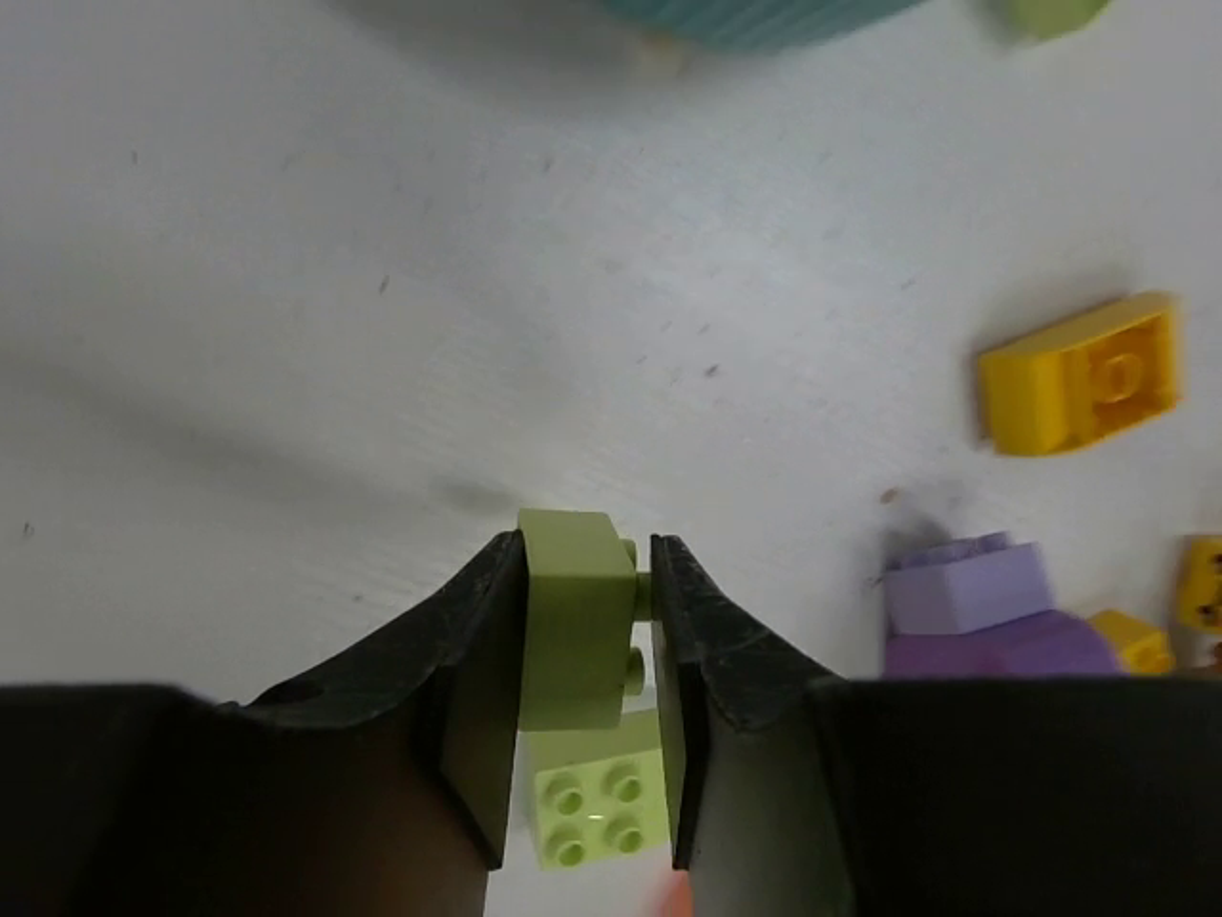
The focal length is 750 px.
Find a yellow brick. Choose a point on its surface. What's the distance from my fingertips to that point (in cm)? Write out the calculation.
Where the fingertips would meet: at (587, 550), depth ~ 14.9 cm
Yellow brick: at (1096, 373), depth ~ 21.1 cm
Forward = object depth - fingertip depth = 21.1 - 14.9 = 6.2 cm
Right of the fingertips ~ 14.3 cm
Down from the fingertips ~ -4.4 cm
Distance = sqrt(forward**2 + right**2 + down**2) = sqrt(6.2**2 + 14.3**2 + (-4.4)**2) = 16.2 cm
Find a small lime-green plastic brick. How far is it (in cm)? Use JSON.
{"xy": [579, 564], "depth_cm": 13.2}
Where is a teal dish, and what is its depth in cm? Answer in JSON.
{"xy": [718, 29], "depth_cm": 15.6}
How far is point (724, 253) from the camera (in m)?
0.191
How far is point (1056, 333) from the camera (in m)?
0.216
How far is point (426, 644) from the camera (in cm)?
9.0
